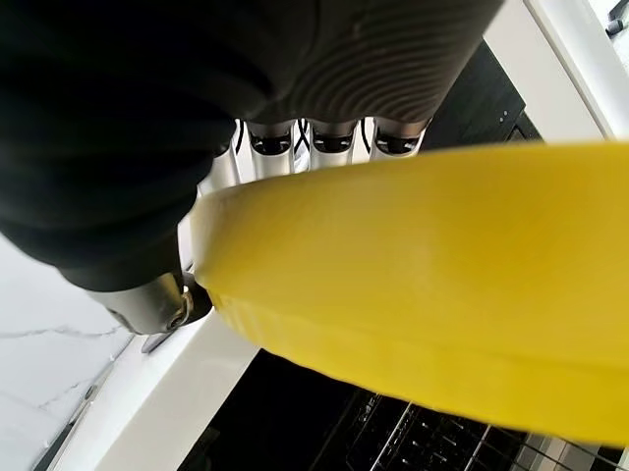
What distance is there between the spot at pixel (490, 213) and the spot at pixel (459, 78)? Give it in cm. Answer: 30.0 cm
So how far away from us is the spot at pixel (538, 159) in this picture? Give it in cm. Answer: 5.0 cm
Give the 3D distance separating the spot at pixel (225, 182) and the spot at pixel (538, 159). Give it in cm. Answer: 9.2 cm
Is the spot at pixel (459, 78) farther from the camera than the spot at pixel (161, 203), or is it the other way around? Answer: the spot at pixel (459, 78)
